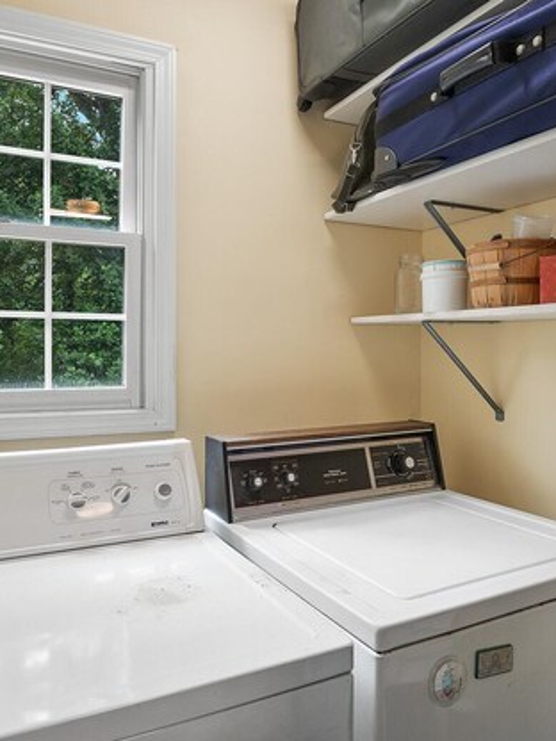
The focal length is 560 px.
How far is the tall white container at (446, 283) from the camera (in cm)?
154.8
